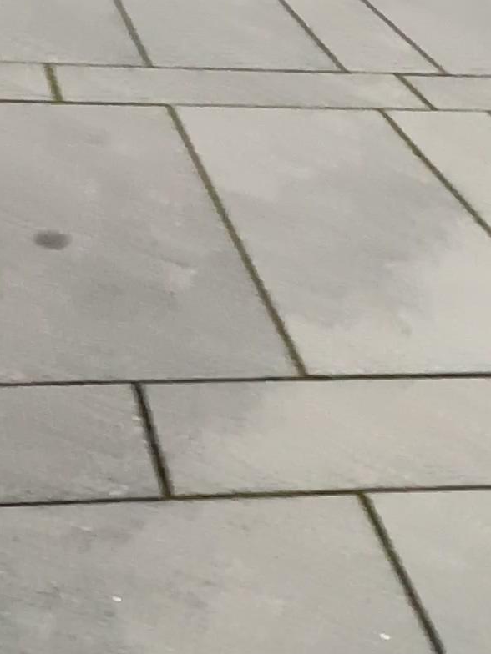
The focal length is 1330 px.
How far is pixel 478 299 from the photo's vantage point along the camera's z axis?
336 cm

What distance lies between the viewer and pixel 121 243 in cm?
341

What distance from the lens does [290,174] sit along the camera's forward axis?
3.92 metres

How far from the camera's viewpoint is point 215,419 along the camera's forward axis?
2.77 meters

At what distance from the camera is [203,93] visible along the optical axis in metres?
4.45

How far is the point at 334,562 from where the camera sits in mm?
2412

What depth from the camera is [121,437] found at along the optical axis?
8.77ft

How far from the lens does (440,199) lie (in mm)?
3879

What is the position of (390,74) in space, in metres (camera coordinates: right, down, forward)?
(0.53, -0.92, 4.83)

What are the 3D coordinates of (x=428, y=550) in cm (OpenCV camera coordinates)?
(33, 40, 248)

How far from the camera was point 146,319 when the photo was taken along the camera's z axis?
3.09 meters

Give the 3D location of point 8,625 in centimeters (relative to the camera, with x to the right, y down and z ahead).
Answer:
(-38, 47, 217)
